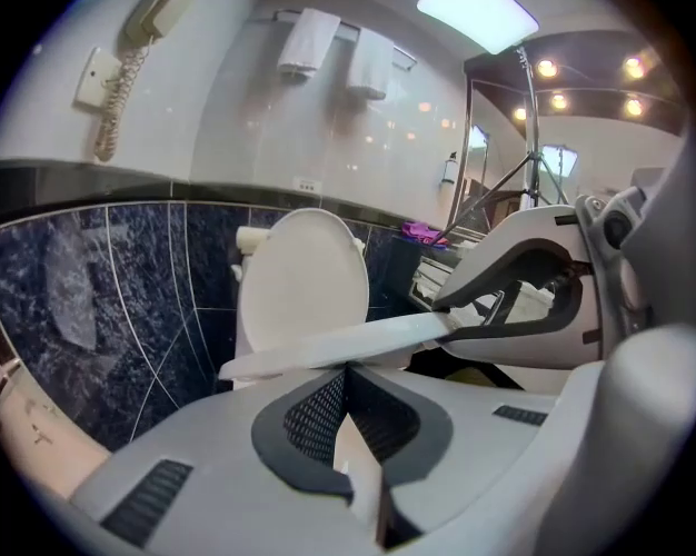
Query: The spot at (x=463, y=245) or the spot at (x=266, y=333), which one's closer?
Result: spot at (x=266, y=333)
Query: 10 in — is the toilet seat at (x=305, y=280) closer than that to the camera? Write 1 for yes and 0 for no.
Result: 0
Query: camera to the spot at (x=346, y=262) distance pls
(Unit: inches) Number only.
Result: 18.4
